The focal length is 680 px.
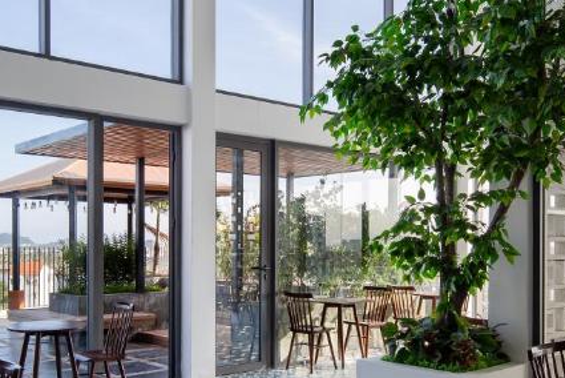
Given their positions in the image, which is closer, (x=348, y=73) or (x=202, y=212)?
(x=348, y=73)

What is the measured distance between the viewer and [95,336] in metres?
5.83

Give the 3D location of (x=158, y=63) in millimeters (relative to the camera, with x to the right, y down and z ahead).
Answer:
(-1135, -1126, 6352)

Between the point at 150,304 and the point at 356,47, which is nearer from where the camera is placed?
the point at 356,47

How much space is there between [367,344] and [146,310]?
2.55m

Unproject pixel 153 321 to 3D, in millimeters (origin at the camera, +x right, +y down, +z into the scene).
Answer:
(-1296, 1335, 6697)

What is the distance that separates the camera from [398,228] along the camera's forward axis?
12.6ft

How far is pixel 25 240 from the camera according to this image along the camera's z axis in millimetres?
5525

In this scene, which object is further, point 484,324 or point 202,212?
point 202,212

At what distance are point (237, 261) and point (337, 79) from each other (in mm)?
3252

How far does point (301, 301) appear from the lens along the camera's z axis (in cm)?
701

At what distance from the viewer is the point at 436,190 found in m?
4.09

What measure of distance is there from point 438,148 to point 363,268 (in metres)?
4.35

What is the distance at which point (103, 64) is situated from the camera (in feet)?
19.5

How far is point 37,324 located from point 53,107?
1.78 m

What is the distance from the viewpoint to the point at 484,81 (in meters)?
3.65

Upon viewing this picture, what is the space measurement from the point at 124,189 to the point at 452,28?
3.59 m

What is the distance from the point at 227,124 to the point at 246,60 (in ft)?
2.45

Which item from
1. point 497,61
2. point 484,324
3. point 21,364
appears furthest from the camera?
point 21,364

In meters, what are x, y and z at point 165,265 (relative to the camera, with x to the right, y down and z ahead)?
(-1.12, 0.74, 6.44)

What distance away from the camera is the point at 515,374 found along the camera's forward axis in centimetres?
381

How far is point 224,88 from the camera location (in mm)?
6788

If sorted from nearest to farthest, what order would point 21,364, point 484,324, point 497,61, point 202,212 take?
point 497,61, point 484,324, point 21,364, point 202,212
